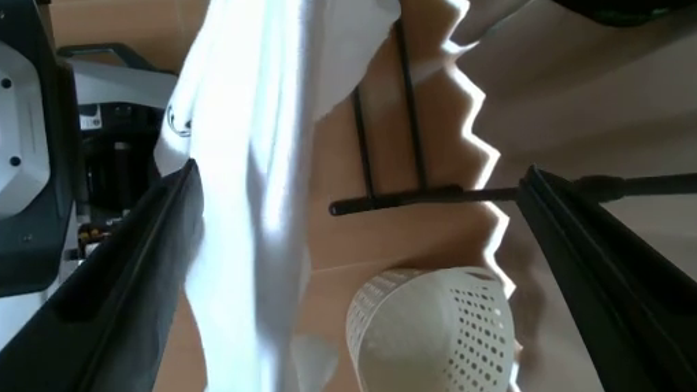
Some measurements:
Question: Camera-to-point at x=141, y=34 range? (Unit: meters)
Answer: 1.23 m

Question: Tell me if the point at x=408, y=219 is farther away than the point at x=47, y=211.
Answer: yes

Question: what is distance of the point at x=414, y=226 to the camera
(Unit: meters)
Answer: 1.31 m

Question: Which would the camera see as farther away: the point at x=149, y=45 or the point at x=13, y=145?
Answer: the point at x=149, y=45

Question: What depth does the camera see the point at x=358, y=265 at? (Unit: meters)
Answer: 1.28 m

